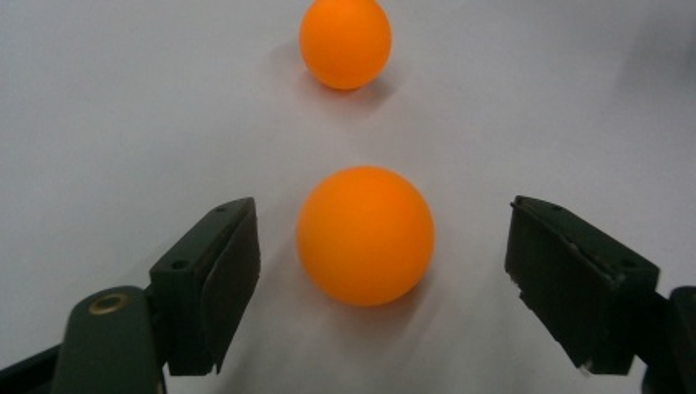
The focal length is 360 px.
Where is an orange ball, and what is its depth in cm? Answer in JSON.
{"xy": [366, 227], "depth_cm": 8.9}
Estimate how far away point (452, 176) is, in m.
0.149
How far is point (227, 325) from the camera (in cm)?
7.4
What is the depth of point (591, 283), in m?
0.067
